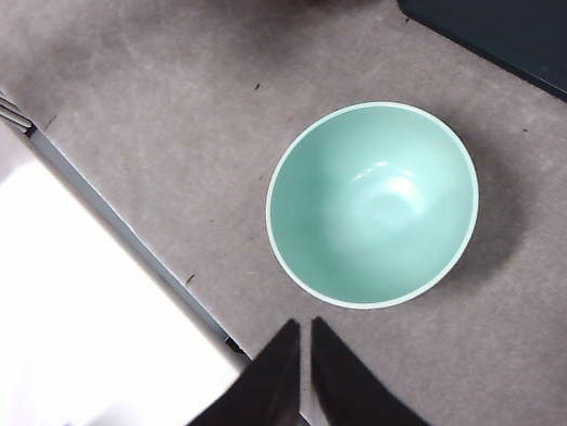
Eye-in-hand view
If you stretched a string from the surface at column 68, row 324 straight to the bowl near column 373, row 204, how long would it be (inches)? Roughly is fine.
10 inches or so.
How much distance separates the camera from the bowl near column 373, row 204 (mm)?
Roughly 322 millimeters from the viewpoint.
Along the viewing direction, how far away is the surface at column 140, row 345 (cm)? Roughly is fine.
Depth: 36 centimeters.
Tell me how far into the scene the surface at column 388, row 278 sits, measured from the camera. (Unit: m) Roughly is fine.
Somewhere near 0.29 meters.
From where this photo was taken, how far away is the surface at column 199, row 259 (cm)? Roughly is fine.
It's 37 centimeters away.
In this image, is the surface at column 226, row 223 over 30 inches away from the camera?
no
